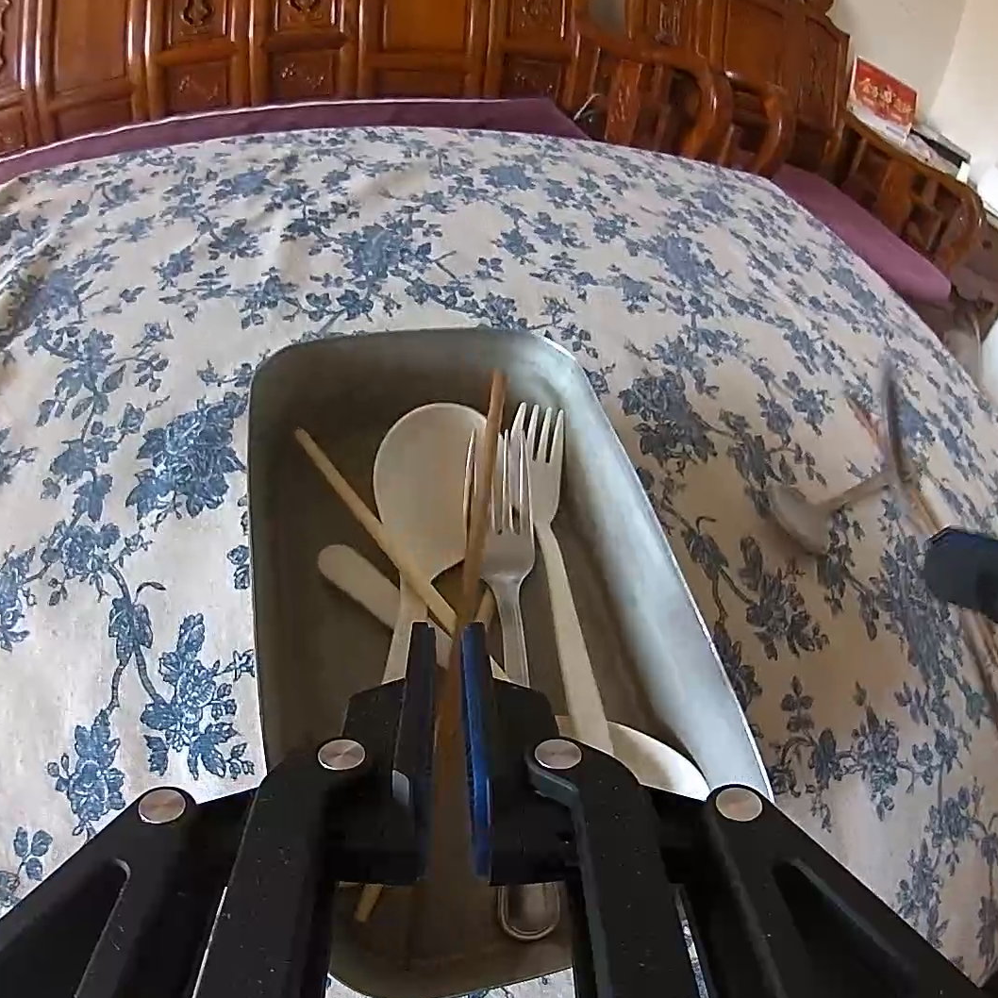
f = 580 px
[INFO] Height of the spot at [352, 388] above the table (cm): 3
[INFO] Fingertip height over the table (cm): 6
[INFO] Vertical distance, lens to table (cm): 19
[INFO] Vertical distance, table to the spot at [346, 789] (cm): 10
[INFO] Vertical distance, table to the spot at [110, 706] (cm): 0
